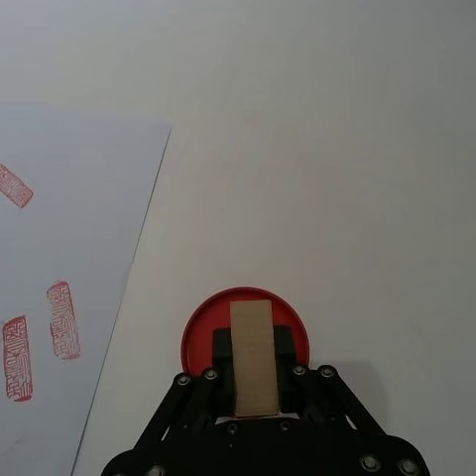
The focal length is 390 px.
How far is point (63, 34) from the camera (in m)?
0.290
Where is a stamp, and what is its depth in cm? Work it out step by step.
Location: (251, 359)
Endpoints: (232, 359), (274, 357)
Apparent size = sqrt((274 - 232)^2 + (359 - 357)^2) = 42 px
Real size: about 1.7 cm
Depth = focal length * real size / apparent size = 390 * 1.7 / 42 = 15.8 cm
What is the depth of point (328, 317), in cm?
21.0
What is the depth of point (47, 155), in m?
0.248
